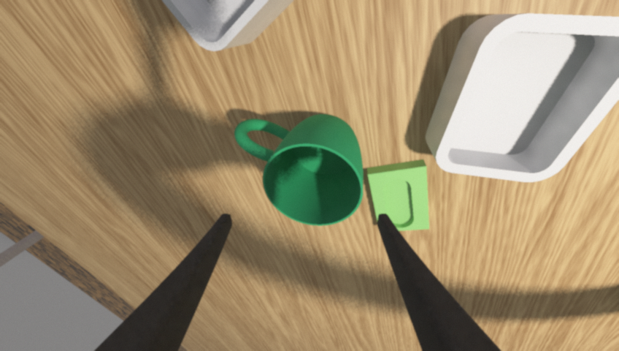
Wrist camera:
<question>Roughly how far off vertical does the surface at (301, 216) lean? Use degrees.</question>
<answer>0°</answer>
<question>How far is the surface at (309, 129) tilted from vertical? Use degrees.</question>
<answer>2°</answer>
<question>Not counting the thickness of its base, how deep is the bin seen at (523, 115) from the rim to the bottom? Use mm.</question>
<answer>28 millimeters</answer>
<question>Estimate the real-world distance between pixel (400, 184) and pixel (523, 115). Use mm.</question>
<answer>106 millimeters</answer>
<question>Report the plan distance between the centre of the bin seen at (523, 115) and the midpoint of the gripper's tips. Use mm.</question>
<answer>142 millimeters</answer>
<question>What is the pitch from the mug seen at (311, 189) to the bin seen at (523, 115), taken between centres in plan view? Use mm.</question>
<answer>146 millimeters</answer>
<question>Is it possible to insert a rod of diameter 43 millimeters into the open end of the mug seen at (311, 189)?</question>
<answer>Yep</answer>
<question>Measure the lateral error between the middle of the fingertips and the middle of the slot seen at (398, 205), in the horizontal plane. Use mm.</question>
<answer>100 millimeters</answer>
